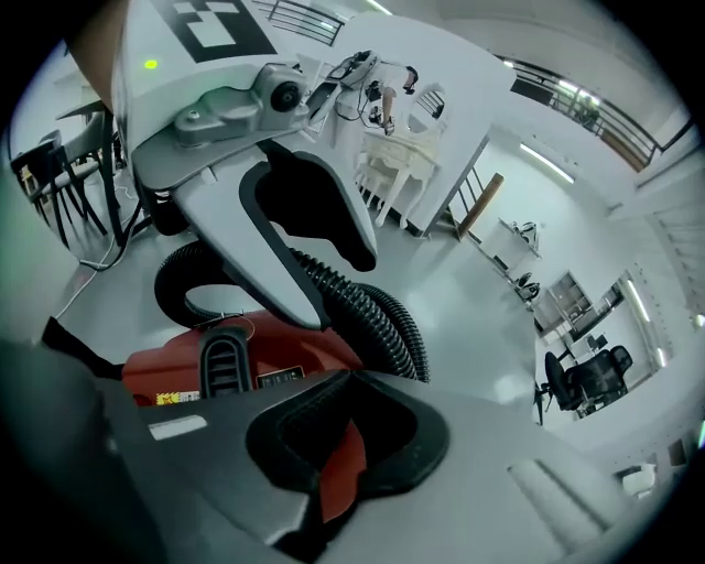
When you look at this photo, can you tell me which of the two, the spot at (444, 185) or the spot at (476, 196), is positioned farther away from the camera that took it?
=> The spot at (476, 196)
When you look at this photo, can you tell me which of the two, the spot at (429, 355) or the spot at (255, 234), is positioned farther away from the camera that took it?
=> The spot at (429, 355)
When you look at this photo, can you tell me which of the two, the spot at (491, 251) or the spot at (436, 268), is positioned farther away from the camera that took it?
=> The spot at (491, 251)
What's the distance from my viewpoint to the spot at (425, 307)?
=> ~98 centimetres
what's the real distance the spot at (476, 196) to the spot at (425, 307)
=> ~283 centimetres
